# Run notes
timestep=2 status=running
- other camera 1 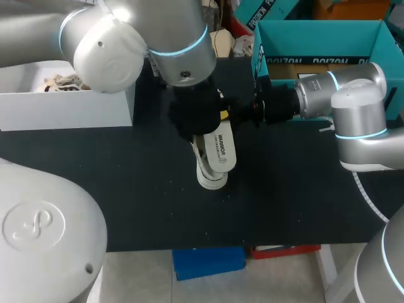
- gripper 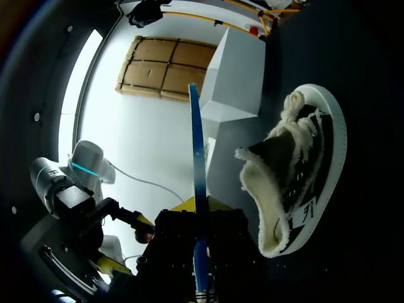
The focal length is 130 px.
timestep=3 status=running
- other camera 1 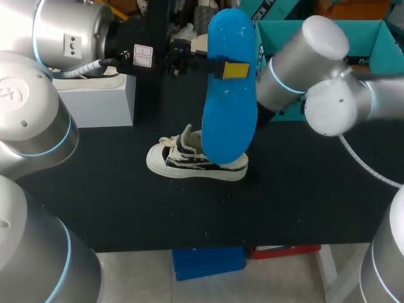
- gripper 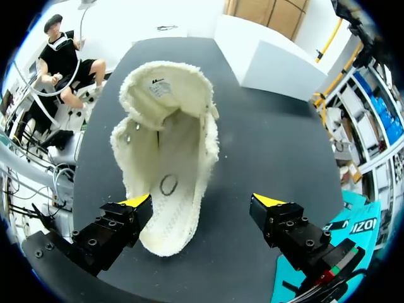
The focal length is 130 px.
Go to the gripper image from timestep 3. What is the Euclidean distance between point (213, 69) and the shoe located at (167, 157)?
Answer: ~0.278 m.
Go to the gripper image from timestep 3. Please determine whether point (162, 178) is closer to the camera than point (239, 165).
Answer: Yes.
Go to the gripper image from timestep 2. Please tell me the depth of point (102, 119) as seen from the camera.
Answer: ~1.303 m.
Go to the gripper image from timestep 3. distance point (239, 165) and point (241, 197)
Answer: ~0.053 m.
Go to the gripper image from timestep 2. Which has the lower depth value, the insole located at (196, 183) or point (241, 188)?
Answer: The insole located at (196, 183).
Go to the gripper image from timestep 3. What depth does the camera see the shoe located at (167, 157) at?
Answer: ~0.193 m.
